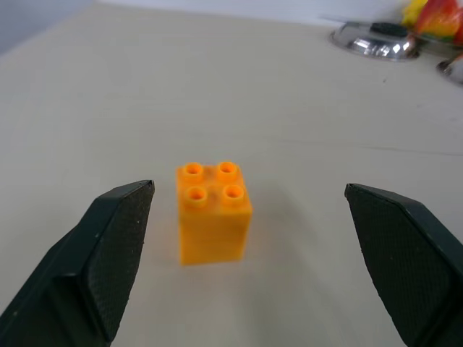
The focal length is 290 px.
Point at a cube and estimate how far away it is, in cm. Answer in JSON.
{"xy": [213, 214], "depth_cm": 12.3}
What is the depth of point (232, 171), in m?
0.14
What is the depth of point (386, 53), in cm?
46.6
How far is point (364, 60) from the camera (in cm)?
45.0
